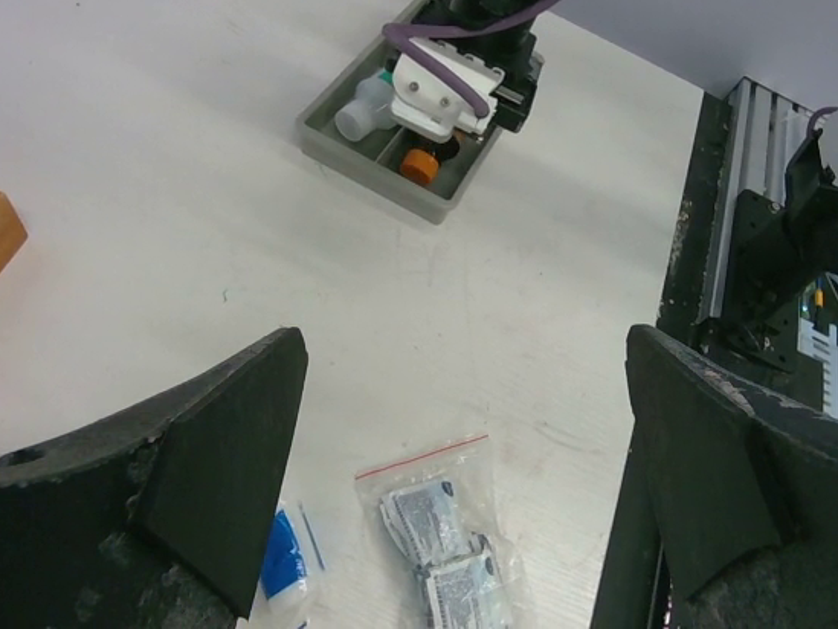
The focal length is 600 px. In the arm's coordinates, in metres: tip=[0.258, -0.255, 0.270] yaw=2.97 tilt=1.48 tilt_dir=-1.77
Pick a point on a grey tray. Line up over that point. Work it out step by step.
Grey tray: pixel (368, 162)
Where the gripper would land: (366, 529)
Error right in the image ≈ -0.025 m
Error up in the image ≈ 0.256 m
Image right, in the arm's axes = (cos(yaw), sin(yaw)) = (cos(2.97), sin(2.97)) = (-0.985, 0.171)
Image up, in the arm's axes = (-sin(yaw), cos(yaw)) = (-0.171, -0.985)
Move = error right × image right + error up × image up = -0.025 × (-0.985, 0.171) + 0.256 × (-0.171, -0.985) = (-0.019, -0.256) m
Target = tip + move = (0.258, -0.255) + (-0.019, -0.256) = (0.239, -0.511) m
Length of the move = √((-0.019)² + (-0.256)²) = 0.257 m
Lined up already (within 0.02 m)? 0.257 ≥ 0.02, so no
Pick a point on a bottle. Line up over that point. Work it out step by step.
Bottle: pixel (365, 113)
Where the gripper would land: (366, 529)
Error right in the image ≈ -0.032 m
Error up in the image ≈ 0.307 m
Image right, in the arm's axes = (cos(yaw), sin(yaw)) = (cos(2.97), sin(2.97)) = (-0.985, 0.171)
Image up, in the arm's axes = (-sin(yaw), cos(yaw)) = (-0.171, -0.985)
Move = error right × image right + error up × image up = -0.032 × (-0.985, 0.171) + 0.307 × (-0.171, -0.985) = (-0.021, -0.308) m
Target = tip + move = (0.258, -0.255) + (-0.021, -0.308) = (0.237, -0.563) m
Length of the move = √((-0.021)² + (-0.308)²) = 0.309 m
Lined up already (within 0.02 m)? 0.309 ≥ 0.02, so no
